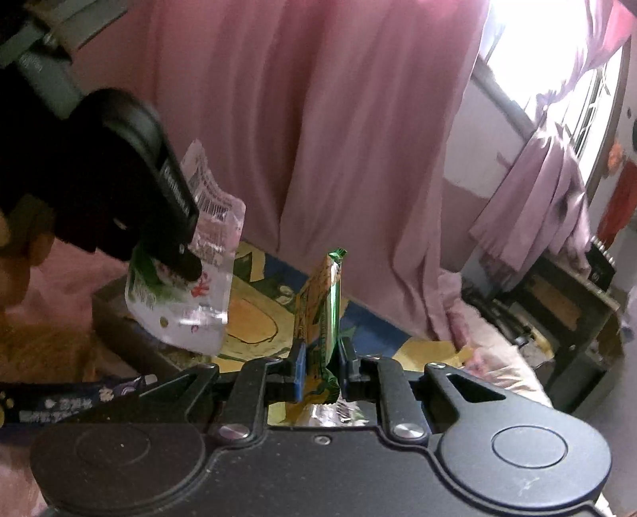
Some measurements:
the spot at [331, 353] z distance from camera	0.12 m
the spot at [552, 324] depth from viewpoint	0.64 m
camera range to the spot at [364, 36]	0.36 m
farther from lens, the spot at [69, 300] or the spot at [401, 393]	the spot at [69, 300]
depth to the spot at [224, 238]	0.23 m
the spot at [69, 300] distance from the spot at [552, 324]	0.98 m
